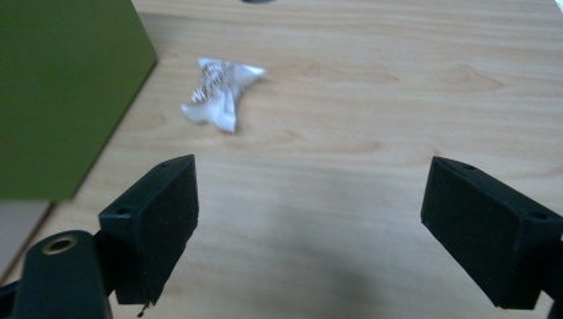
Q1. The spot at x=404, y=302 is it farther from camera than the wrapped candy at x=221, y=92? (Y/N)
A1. N.

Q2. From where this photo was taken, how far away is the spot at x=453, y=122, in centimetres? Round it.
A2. Somewhere near 17 centimetres.

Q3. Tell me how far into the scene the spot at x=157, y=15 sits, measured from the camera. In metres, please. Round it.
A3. That's 0.26 metres.

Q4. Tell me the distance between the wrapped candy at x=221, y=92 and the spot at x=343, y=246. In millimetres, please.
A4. About 108 millimetres.

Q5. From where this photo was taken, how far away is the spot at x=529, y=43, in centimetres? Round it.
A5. Close to 21 centimetres.

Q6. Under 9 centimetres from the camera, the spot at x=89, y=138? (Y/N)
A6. N.

